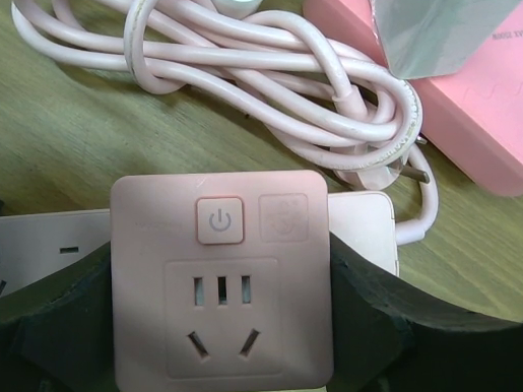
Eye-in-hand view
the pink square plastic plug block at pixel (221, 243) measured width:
5.5 cm
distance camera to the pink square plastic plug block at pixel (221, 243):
10.2 cm
